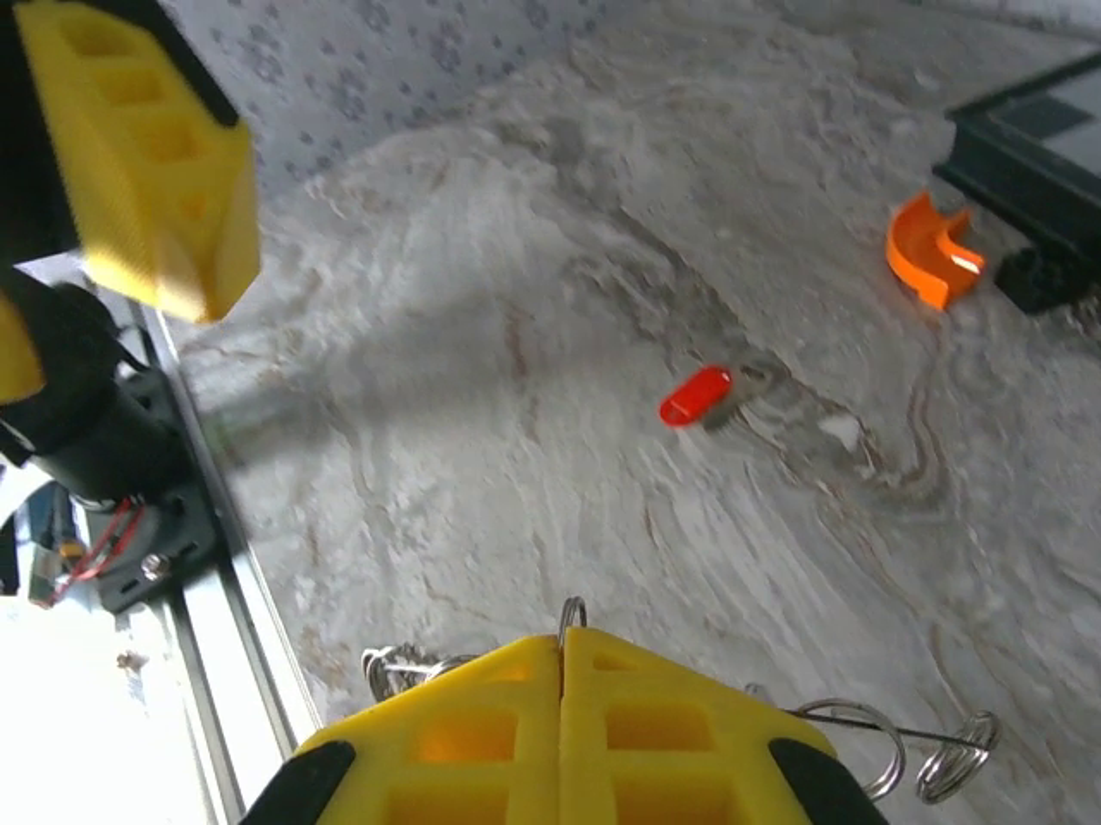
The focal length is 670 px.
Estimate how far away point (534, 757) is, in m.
0.06
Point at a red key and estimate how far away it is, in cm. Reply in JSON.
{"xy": [713, 382], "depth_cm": 37.4}
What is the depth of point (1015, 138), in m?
0.40
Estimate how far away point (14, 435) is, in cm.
33.2
